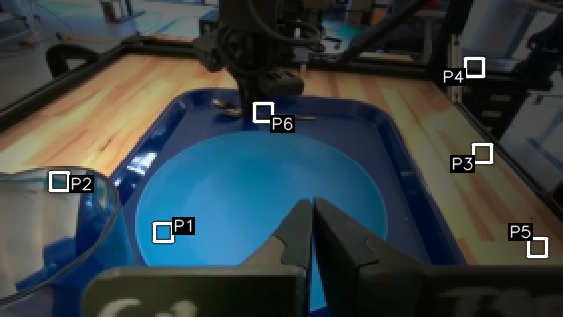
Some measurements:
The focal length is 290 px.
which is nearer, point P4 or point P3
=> Point P3
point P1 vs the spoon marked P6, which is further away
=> The spoon marked P6
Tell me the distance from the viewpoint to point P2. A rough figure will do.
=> 0.18 m
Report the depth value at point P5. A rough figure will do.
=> 0.30 m
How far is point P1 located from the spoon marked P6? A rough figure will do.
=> 0.27 m
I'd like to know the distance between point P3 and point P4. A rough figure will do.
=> 0.38 m
